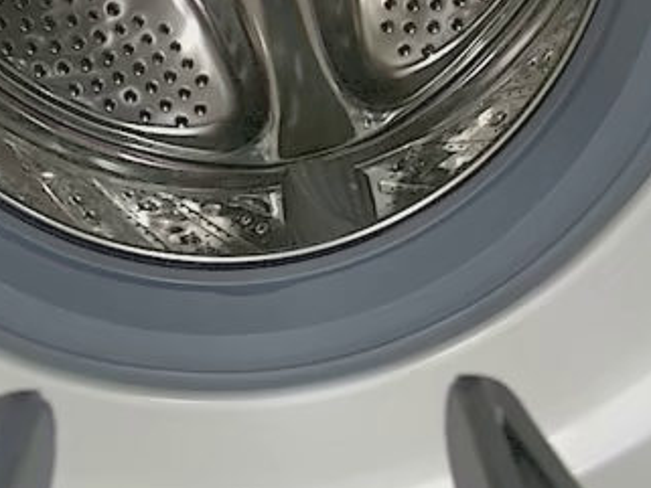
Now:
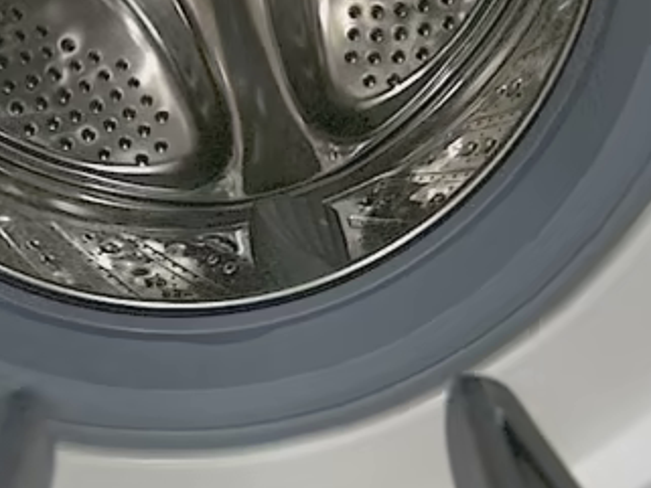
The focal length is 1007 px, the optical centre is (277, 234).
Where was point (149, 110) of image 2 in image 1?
[189, 73]
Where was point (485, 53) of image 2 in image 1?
[518, 26]
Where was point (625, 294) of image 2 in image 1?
[626, 259]
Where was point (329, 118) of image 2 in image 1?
[364, 86]
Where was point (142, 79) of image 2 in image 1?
[184, 44]
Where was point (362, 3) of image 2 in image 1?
out of view
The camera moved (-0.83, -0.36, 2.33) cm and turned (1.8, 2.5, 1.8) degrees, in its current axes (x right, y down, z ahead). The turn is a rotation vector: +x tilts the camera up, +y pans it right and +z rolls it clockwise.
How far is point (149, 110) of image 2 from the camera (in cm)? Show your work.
Same point in image 1: (189, 73)
Lens distortion: small
Corrected for the turn = (189, 73) rotated by (-1.8, -2.5, -1.8) degrees = (140, 108)
Shift in x = 140 - 149 = -9 px, too small to triangulate
Depth by eye ≈ 63.5 cm
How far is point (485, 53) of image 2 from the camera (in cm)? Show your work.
Same point in image 1: (518, 26)
Lens distortion: small
Corrected for the turn = (518, 26) rotated by (-1.8, -2.5, -1.8) degrees = (465, 54)
Shift in x = 465 - 485 = -20 px
Pixels from centre = 465 - 277 = 188 px
Depth = (focal length · move right - pixels from centre · move ahead) / shift = (1007 · (-0.83) - 188 · 2.33) / (-20) = (-835.81 - 438.04) / (-20) = -1273.85 / (-20) = 63.7 cm
